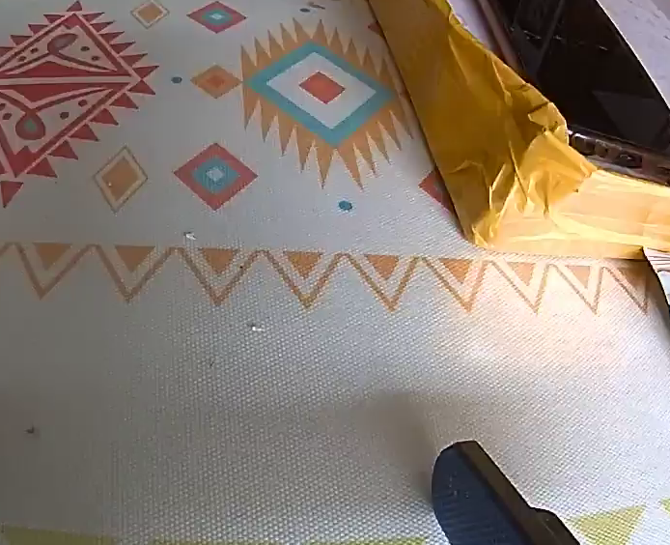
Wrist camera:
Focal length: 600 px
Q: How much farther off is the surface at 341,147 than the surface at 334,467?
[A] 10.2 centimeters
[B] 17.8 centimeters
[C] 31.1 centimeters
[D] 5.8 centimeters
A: D
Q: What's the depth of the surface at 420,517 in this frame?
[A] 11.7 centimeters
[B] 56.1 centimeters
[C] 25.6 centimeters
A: A
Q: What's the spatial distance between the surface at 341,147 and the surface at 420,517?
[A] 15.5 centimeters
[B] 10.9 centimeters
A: B
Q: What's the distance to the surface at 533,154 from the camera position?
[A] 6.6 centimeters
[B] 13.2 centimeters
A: B
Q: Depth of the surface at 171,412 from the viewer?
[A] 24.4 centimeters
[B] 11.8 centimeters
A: B
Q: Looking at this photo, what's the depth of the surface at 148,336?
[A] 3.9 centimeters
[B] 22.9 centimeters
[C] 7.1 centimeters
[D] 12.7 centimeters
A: D
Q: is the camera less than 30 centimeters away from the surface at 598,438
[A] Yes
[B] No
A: A
